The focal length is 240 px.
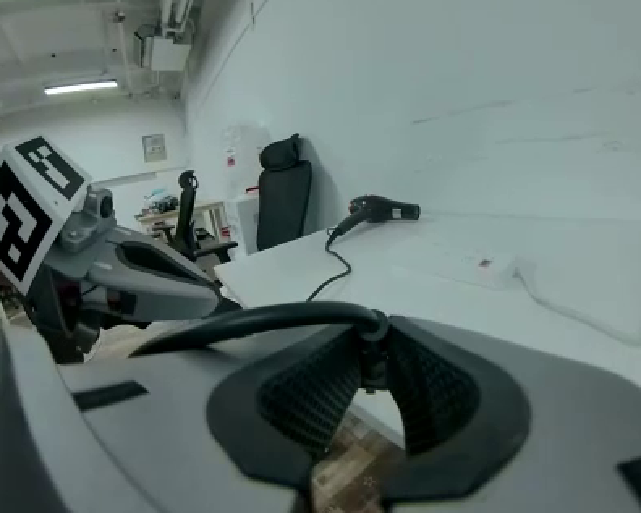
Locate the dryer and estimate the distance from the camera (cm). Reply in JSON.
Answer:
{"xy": [384, 212], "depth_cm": 70.1}

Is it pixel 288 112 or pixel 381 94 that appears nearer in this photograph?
pixel 381 94

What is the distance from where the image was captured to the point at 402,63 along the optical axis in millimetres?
594

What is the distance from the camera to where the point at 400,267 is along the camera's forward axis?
1.398ft

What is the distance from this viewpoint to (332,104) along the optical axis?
36.36 inches

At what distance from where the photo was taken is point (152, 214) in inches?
103.89

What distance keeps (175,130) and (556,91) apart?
5.854 metres

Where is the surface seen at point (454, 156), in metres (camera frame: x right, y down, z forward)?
(0.377, -0.280, 0.585)

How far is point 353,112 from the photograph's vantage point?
2.768ft

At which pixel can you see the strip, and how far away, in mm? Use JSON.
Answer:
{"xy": [489, 264], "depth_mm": 298}

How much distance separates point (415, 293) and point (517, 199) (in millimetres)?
433

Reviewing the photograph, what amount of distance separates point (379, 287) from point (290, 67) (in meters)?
1.299

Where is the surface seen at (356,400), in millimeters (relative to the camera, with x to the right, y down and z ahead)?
(27, 128, 209)

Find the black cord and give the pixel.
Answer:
[256,319]

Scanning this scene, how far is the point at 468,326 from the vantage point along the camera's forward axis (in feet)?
0.810

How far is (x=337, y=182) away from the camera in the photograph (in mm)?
1067

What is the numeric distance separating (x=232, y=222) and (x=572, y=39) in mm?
1849

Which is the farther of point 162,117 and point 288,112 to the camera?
point 162,117

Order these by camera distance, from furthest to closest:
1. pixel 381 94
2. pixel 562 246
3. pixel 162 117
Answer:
pixel 162 117, pixel 381 94, pixel 562 246

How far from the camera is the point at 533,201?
45.0cm
